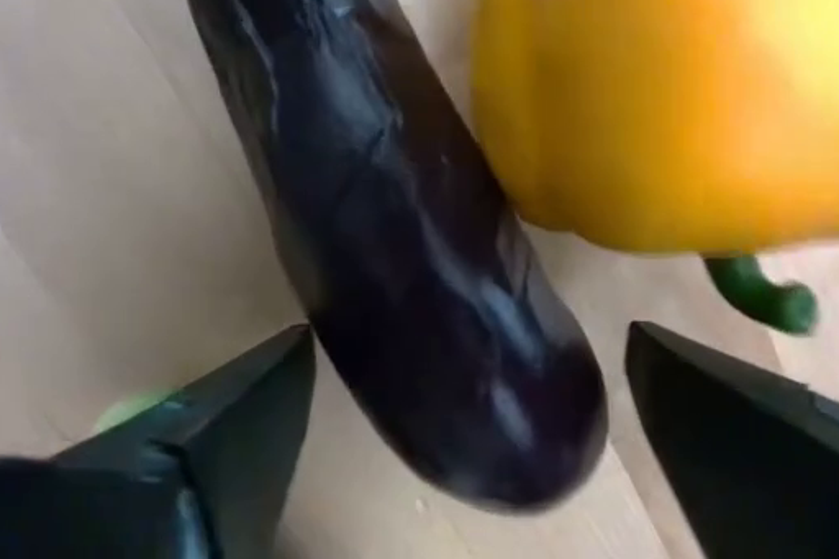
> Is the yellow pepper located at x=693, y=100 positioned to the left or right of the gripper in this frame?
Right
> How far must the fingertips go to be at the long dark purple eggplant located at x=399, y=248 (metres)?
0.042 metres
